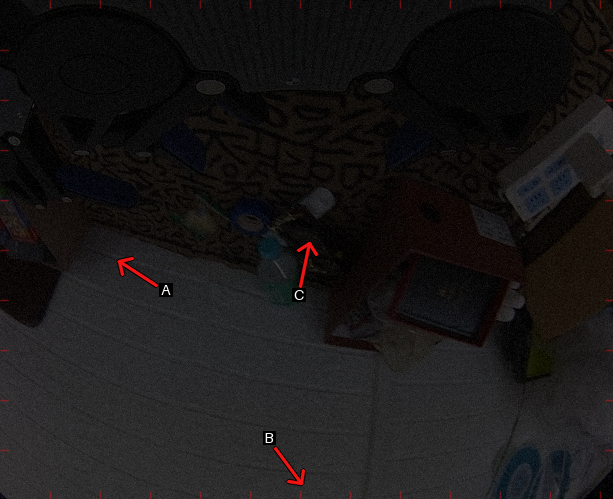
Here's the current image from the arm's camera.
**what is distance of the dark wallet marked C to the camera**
35.8 cm

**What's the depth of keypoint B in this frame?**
33.6 cm

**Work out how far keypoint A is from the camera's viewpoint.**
48.9 cm

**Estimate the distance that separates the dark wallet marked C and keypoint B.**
38.9 cm

